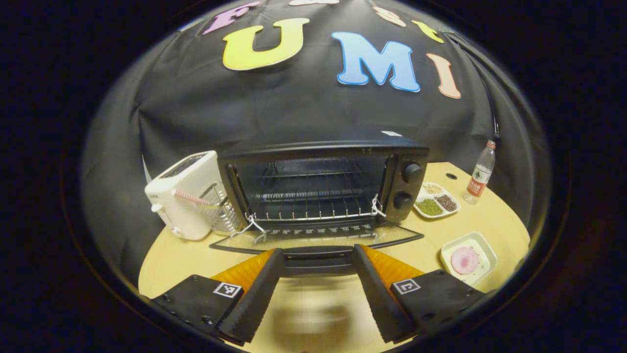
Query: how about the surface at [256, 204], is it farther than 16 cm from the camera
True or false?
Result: true
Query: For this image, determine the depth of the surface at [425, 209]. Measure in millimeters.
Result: The camera is 309 mm from the surface at [425, 209].
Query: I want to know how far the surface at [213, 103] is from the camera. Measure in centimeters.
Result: Around 41.1 cm.
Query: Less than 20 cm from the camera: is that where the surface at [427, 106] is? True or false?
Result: false
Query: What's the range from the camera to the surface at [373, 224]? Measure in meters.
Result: Depth: 0.300 m.
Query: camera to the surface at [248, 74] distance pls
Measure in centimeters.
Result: Somewhere near 37.5 cm.
